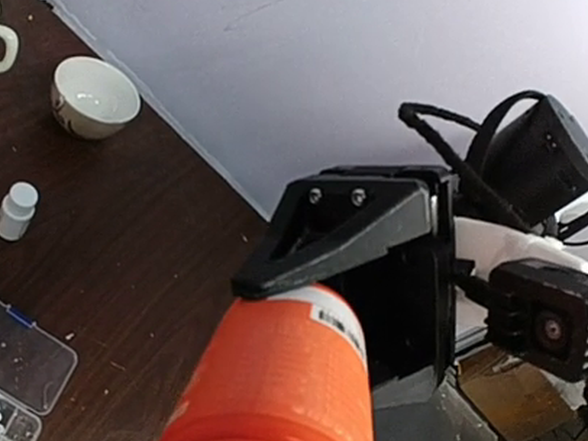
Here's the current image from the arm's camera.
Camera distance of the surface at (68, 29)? ~681 mm
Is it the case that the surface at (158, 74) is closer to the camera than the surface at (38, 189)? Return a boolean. False
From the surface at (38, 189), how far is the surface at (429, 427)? ~670 mm
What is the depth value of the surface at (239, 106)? ~737 mm
